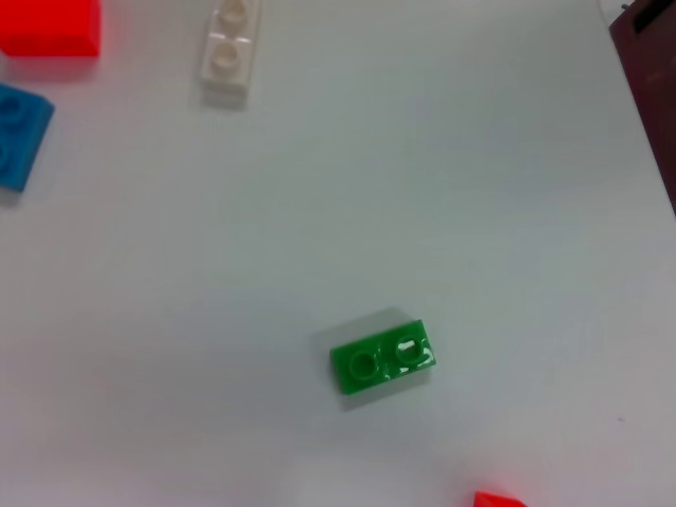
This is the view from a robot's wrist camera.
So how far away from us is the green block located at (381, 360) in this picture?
Somewhere near 210 mm.
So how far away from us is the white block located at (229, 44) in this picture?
Somewhere near 220 mm.
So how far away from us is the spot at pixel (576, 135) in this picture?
Somewhere near 236 mm.
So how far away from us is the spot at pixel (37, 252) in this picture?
Somewhere near 216 mm.
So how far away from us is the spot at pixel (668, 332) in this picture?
Somewhere near 227 mm.
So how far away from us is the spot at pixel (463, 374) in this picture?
Somewhere near 219 mm.
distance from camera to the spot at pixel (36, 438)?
It's 207 mm away.
